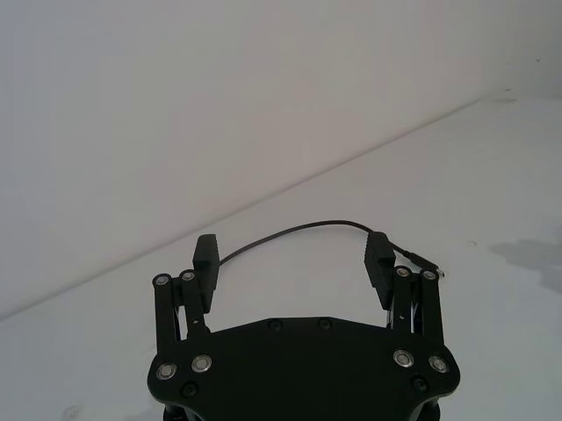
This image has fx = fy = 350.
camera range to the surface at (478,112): 667 millimeters
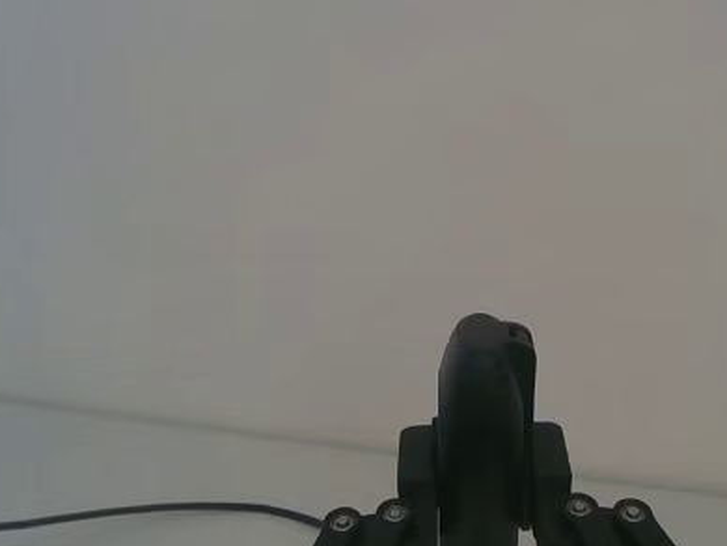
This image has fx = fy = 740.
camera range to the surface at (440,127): 424 millimeters
